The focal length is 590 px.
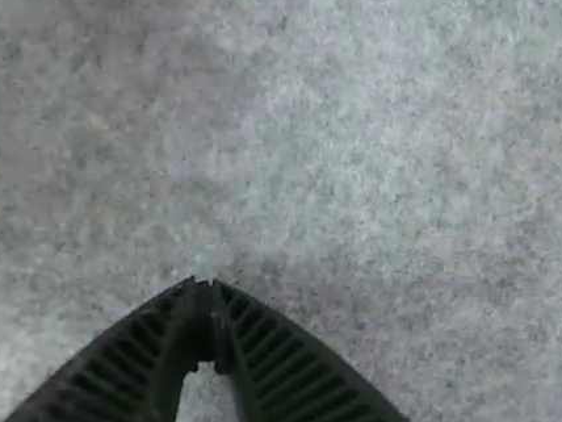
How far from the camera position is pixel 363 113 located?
0.471 feet

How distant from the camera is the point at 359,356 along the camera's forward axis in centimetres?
14.1

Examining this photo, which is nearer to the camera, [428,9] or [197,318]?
[197,318]

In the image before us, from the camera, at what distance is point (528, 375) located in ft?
0.486

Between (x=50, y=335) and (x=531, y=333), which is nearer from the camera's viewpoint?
(x=50, y=335)

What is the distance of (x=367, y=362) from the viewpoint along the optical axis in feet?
0.463

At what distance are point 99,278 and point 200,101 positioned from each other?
0.046m

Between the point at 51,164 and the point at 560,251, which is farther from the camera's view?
the point at 560,251

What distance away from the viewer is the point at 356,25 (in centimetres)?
14.4

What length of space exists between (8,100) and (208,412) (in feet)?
0.270

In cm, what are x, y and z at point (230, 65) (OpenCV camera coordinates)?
(-1.2, -3.4, 13.8)

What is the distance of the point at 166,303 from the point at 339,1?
0.269 ft

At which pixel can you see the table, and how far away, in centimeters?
(426,105), 14.6 centimeters

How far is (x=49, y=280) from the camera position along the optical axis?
5.08 inches

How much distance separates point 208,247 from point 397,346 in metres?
0.050

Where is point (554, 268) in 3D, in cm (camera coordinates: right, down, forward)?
(6.7, 1.4, 15.1)

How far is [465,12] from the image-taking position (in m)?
0.149

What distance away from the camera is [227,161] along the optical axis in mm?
137
